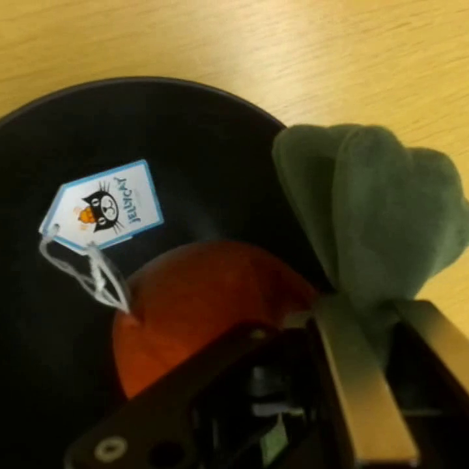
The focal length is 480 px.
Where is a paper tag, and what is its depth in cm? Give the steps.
Pixel: (105, 209)
Edges: (39, 230), (155, 193)
Span in pixels = √((155 − 39)² + (230 − 193)²) = 122 px
Actual span ≈ 5.3 cm
Depth = focal length × actual span / span in pixels = 480 × 5.3 / 122 = 20.9 cm
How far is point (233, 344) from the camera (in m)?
0.112
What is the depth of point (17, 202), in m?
0.195
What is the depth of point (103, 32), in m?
0.199
